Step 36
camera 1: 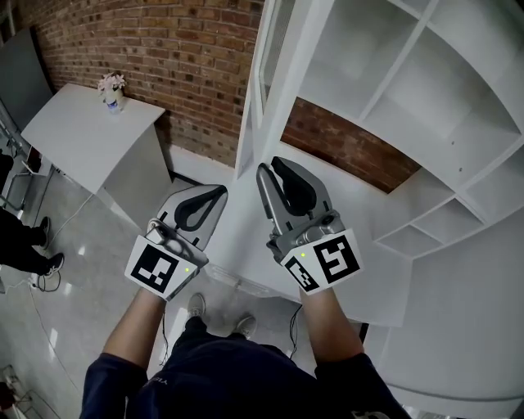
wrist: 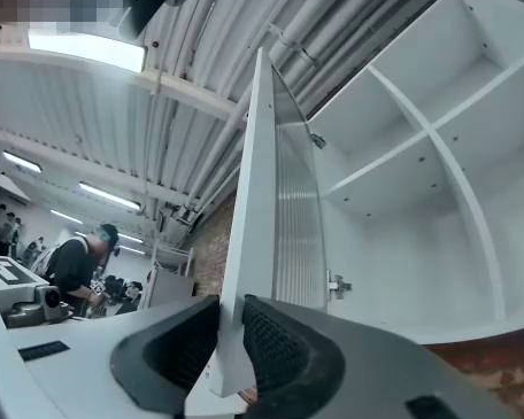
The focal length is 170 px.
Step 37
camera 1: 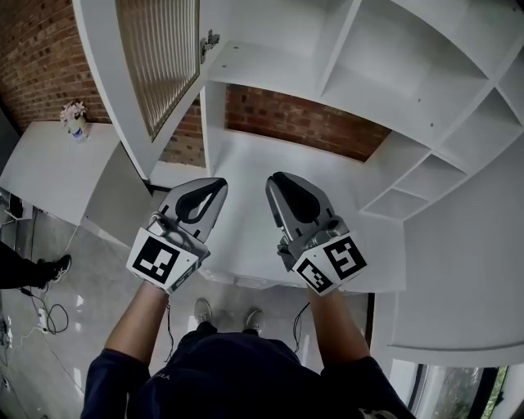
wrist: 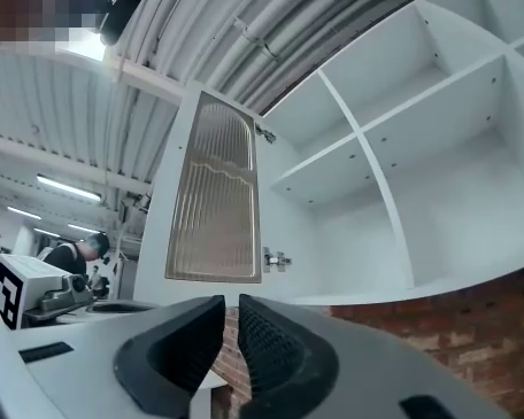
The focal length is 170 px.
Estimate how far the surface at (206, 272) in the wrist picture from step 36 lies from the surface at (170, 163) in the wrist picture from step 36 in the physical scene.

approximately 1.57 meters

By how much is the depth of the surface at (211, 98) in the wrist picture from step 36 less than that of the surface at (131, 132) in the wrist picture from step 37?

0.29 meters

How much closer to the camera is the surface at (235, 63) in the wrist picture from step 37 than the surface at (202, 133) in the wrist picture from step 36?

0.87 meters

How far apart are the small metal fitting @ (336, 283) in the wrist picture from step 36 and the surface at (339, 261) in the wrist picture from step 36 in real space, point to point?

approximately 0.06 meters

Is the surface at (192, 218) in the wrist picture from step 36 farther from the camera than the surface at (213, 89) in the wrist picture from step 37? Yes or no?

yes

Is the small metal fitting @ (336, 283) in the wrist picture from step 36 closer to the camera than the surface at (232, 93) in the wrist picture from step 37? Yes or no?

yes

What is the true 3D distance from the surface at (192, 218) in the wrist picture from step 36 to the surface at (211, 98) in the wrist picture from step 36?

approximately 1.95 meters

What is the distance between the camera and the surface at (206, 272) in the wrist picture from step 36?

approximately 1.90 meters

